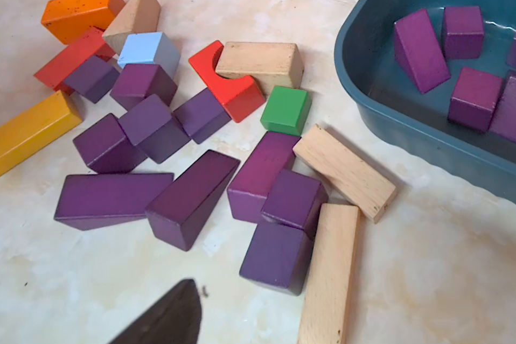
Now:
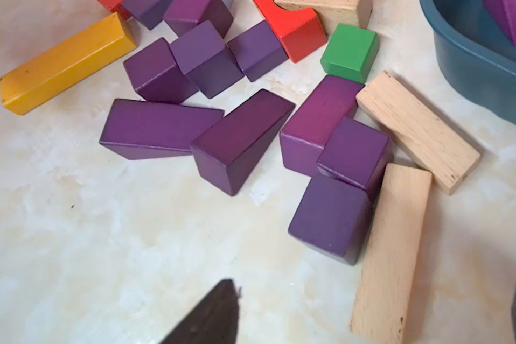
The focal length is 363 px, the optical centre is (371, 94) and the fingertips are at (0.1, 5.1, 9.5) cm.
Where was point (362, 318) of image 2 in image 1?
[307, 337]
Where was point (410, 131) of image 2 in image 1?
[339, 174]
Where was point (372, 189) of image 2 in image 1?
[310, 227]
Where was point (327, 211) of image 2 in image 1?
[272, 252]
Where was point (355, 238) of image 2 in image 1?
[297, 271]
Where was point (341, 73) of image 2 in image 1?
[279, 129]
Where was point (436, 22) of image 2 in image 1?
[349, 88]
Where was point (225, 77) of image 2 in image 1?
[173, 143]
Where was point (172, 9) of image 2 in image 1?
[118, 85]
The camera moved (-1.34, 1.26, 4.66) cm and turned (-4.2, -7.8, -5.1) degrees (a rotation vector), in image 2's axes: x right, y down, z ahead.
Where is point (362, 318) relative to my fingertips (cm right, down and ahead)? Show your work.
Match in image 1: (307, 337)
Lens distortion: small, but non-square pixels can throw off triangulation
Depth ~ 16.1 cm
Right of the camera ~ -0.4 cm
Down from the camera ~ 9.4 cm
From the fingertips = (right, down, depth) - fingertips = (-0.4, 9.4, 16.1) - (0.1, 5.1, 9.5) = (-0.5, 4.3, 6.6) cm
Between the fingers? no
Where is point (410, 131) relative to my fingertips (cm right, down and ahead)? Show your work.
Match in image 1: (339, 174)
Lens distortion: small
Corrected for the turn = (339, 174) rotated by (4.2, 7.8, 5.1) degrees = (383, 145)
Disparity in x = 383 - 410 = -27 px
Pixels from centre = 383 - 371 = 12 px
Depth = (focal length * move right - pixels from centre * move ahead) / disparity = (363 * (-1.34) - 12 * 4.66) / (-27) = (-486.42 - 55.92) / (-27) = -542.34 / (-27) = 20.1 cm
Right of the camera ~ 2.2 cm
Down from the camera ~ 1.9 cm
From the fingertips = (right, down, depth) - fingertips = (2.2, 1.9, 20.1) - (0.1, 5.1, 9.5) = (2.1, -3.2, 10.6) cm
Between the fingers? no
